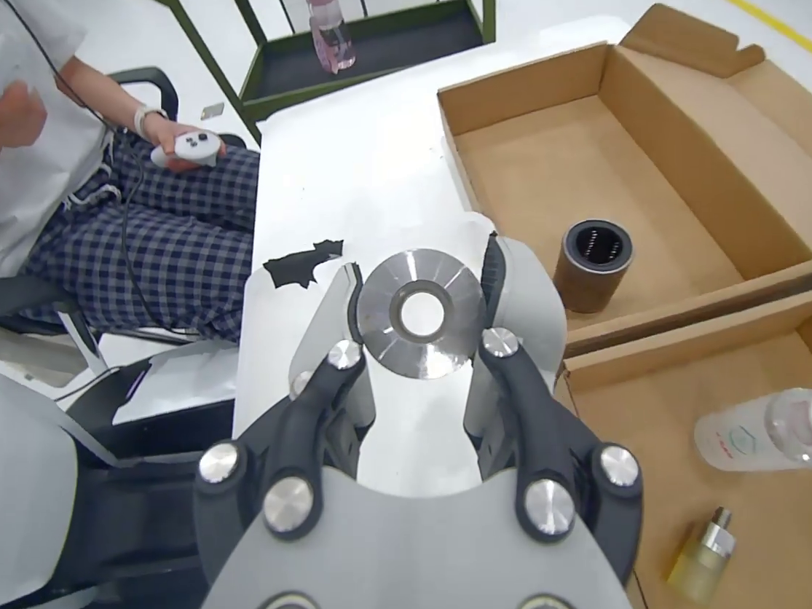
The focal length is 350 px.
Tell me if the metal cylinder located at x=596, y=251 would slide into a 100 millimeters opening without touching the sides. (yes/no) yes
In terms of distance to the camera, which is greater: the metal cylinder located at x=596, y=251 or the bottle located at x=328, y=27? bottle
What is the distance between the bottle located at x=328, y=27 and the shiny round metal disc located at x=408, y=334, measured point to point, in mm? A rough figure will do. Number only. 1032
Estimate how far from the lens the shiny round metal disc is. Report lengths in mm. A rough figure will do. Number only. 108
